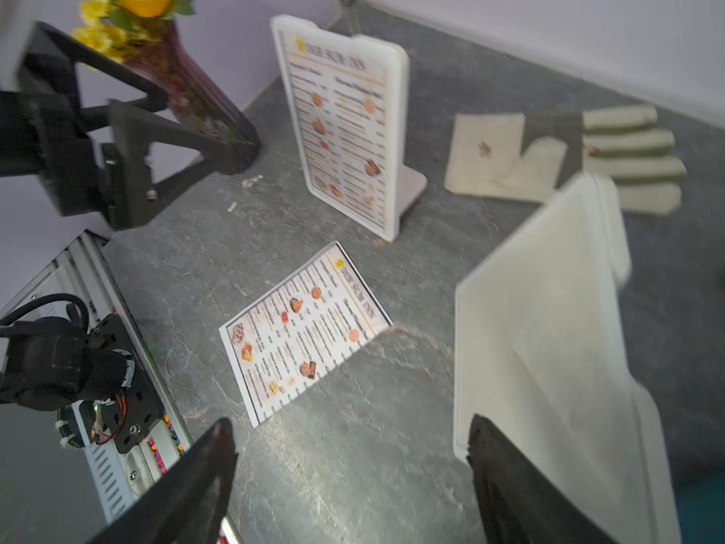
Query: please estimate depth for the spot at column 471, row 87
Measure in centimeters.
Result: Around 49 cm.
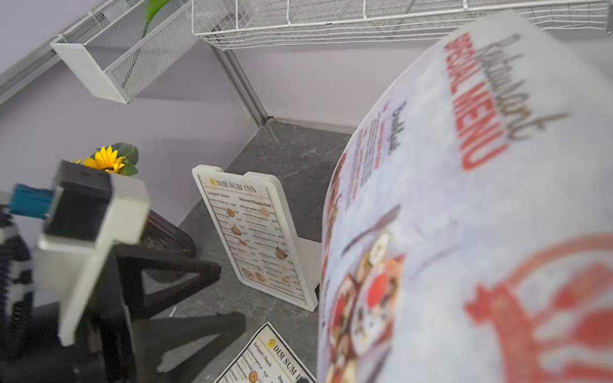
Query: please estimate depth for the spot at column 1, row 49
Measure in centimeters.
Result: Around 58 cm.
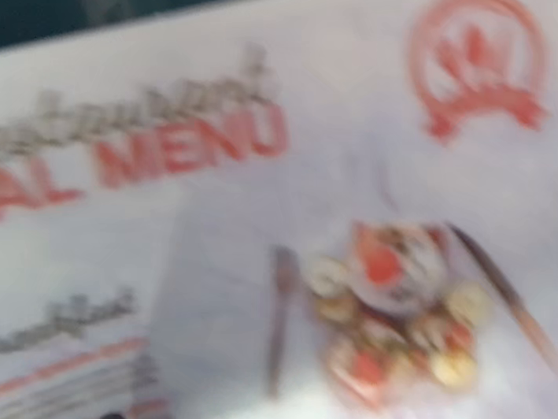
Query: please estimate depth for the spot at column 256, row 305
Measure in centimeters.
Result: Around 10 cm.
